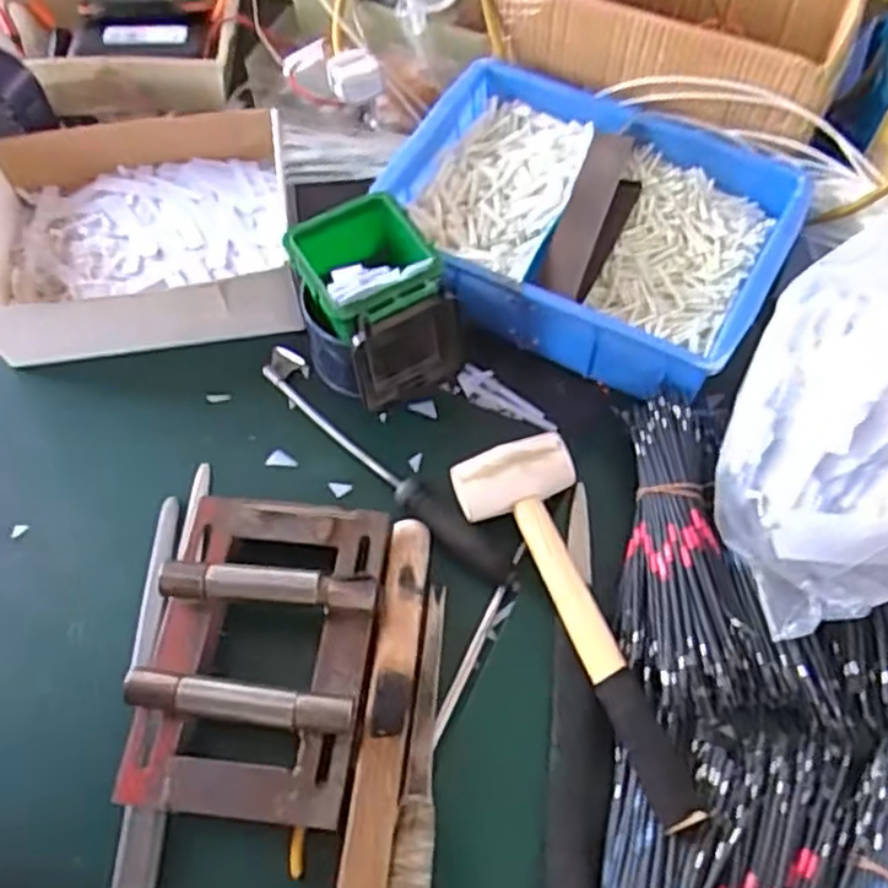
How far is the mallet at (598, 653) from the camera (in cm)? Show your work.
Edges: (517, 440), (669, 835)
Real size across the view ≈ 27.2 cm
Size in the image = sqrt((669 - 517)^2 + (835 - 440)^2) = 423 px
Focal length ≈ 810 px
Depth = focal length * real size / size in the image = 810 * 27.2 / 423 = 52.1 cm
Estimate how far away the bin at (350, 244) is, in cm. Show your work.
Edges: (310, 296), (421, 233)
Real size across the view ≈ 8.7 cm
Size in the image = sqrt((421 - 310)^2 + (296 - 233)^2) = 128 px
Depth = focal length * real size / size in the image = 810 * 8.7 / 128 = 55.1 cm
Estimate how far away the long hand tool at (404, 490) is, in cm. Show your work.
Edges: (270, 355), (509, 585)
Real size across the view ≈ 24.2 cm
Size in the image = sqrt((509 - 270)^2 + (585 - 355)^2) = 332 px
Depth = focal length * real size / size in the image = 810 * 24.2 / 332 = 59.0 cm
